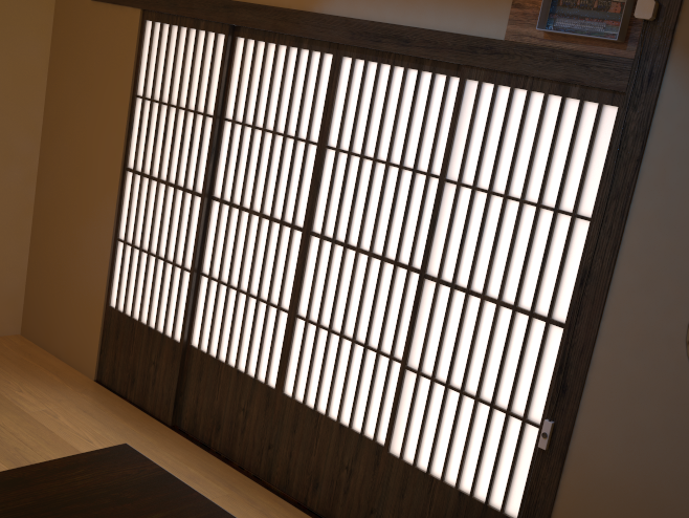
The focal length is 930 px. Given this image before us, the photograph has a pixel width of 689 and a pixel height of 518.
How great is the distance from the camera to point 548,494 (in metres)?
3.27

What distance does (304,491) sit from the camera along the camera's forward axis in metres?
4.13

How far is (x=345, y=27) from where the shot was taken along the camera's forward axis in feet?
12.5

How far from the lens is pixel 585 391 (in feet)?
10.4

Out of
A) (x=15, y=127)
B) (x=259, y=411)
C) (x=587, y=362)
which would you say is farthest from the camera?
(x=15, y=127)

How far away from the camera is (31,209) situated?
17.8 ft

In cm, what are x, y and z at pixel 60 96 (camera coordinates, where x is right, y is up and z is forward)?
(-159, 90, 520)

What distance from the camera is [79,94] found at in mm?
5077

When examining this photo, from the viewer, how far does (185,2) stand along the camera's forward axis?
4442 millimetres

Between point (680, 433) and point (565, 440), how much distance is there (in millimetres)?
402

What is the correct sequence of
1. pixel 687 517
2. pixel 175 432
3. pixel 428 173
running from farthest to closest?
1. pixel 175 432
2. pixel 428 173
3. pixel 687 517

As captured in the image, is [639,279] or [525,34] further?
[525,34]

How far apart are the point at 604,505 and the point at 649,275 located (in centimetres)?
80

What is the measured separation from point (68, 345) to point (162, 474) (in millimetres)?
3367

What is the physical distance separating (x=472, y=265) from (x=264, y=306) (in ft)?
10.7

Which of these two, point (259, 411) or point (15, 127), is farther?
point (15, 127)

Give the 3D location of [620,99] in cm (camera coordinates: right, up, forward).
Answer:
(90, 52, 306)

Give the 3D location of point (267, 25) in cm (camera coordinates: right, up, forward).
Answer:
(-34, 102, 409)

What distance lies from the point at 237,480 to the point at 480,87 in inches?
82.3

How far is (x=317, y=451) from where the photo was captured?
407 cm

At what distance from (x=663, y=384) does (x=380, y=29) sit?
67.6 inches

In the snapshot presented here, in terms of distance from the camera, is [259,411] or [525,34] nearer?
[525,34]

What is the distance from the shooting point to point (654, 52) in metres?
2.96
